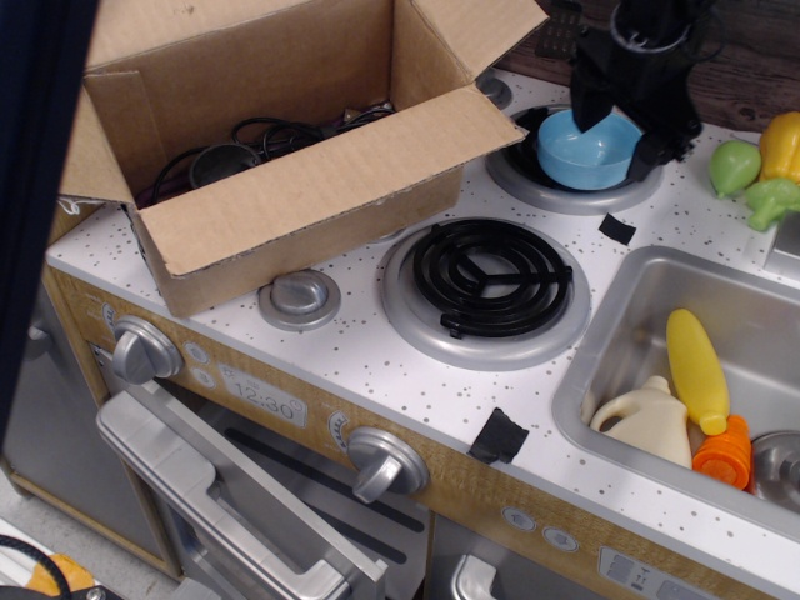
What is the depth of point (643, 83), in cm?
42.9
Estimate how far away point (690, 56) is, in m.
0.439
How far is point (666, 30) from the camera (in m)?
0.394
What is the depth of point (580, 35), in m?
0.468
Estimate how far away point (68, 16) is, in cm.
14.0
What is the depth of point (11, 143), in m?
0.143
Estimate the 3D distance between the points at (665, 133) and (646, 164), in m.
0.026
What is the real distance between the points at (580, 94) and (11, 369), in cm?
40.4
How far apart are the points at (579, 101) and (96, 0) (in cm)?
39.7
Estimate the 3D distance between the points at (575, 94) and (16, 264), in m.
0.406
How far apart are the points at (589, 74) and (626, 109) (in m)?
0.033
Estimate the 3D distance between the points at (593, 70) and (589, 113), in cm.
3.9
